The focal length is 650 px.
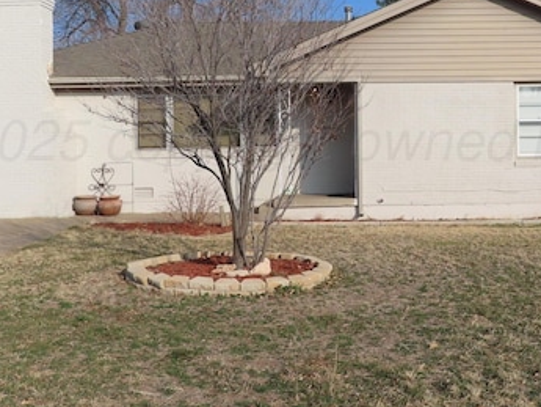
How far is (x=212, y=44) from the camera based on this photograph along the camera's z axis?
7307mm

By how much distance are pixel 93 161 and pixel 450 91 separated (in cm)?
757

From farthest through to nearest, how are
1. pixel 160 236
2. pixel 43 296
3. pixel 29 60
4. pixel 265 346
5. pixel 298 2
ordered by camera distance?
pixel 29 60 → pixel 160 236 → pixel 298 2 → pixel 43 296 → pixel 265 346

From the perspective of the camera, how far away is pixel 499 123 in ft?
40.0

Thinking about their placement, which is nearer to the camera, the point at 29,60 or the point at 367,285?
the point at 367,285

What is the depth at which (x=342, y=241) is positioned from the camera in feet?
33.6

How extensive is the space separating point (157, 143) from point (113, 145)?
912 millimetres

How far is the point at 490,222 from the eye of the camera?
12080 millimetres

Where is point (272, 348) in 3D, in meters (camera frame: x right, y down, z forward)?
(0.02, 1.14, 5.31)

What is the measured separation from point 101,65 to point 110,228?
391cm

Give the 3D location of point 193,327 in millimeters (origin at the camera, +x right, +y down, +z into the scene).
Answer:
(-668, 1083, 5925)

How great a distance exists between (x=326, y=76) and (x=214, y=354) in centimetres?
581

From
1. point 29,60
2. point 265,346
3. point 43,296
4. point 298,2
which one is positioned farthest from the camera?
point 29,60

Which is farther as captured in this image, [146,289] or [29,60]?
[29,60]

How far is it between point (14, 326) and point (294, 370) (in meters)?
2.77

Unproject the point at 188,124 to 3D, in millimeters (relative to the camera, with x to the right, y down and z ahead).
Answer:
(-977, -956, 7860)

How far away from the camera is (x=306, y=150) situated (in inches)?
311

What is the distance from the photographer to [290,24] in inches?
309

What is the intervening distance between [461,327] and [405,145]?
7.09m

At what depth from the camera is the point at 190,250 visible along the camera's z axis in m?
9.59

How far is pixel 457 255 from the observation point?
8851mm

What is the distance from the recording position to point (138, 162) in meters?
13.9

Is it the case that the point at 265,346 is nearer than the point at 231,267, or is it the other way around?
the point at 265,346
